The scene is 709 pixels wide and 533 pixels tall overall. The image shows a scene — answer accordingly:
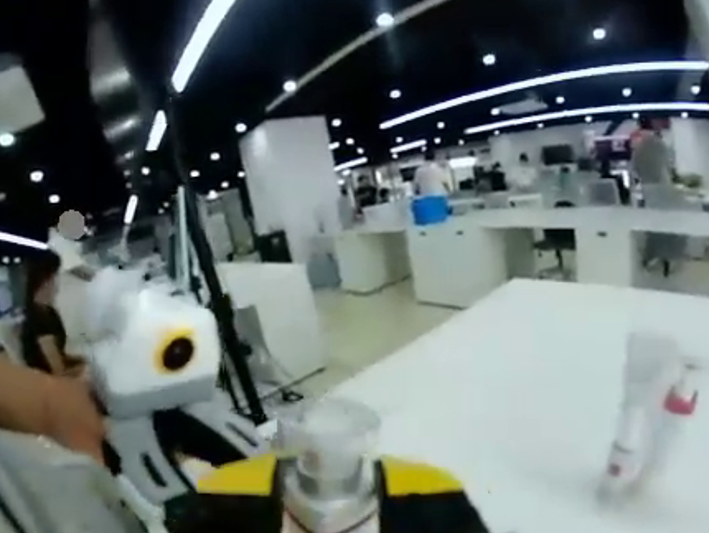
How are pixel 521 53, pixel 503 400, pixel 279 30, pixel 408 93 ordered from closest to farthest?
pixel 503 400
pixel 279 30
pixel 521 53
pixel 408 93

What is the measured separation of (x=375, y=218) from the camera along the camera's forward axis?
361.6cm

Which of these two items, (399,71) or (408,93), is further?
(408,93)

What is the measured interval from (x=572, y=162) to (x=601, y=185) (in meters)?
1.624

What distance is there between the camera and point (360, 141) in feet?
18.447

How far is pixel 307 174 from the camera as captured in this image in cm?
473.4

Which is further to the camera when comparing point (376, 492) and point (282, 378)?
point (282, 378)

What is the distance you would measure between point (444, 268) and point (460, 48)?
2.737 meters

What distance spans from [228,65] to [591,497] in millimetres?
3951

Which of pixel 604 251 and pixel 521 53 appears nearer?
pixel 604 251

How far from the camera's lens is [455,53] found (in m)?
3.527

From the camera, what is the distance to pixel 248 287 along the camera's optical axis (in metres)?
1.955

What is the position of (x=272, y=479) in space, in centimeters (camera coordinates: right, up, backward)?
(-2.3, -6.1, -8.3)

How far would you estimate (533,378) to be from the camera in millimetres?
510

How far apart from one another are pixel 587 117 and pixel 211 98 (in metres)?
5.642

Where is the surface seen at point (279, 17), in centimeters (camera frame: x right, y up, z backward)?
(-60.2, 224.0, -242.5)

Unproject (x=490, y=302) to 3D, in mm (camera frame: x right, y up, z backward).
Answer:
(380, -93, -906)

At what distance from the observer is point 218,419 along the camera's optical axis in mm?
183

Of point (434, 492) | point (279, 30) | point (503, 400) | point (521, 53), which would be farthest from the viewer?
point (521, 53)

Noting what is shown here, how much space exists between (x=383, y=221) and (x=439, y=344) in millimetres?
2894

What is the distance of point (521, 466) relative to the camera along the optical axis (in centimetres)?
33.3

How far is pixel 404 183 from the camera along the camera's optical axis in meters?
5.409

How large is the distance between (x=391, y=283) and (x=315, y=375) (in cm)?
202.9
